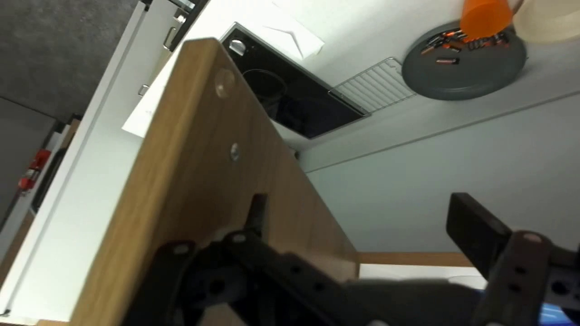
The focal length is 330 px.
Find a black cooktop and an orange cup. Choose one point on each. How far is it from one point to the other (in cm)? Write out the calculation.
Black cooktop: pixel (312, 102), depth: about 106.4 cm
Orange cup: pixel (485, 18), depth: about 60.8 cm
Difference in the image plane: about 29.4 cm
Depth difference = 106.4 - 60.8 = 45.6 cm
Straight-line distance = sqrt(difference in the image plane^2 + depth difference^2) = sqrt(29.4^2 + 45.6^2) = 54.3 cm
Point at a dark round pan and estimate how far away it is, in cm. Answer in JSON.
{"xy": [453, 86], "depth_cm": 82.2}
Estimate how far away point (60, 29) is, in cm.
238.7
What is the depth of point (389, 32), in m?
0.75
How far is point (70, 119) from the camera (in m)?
3.92
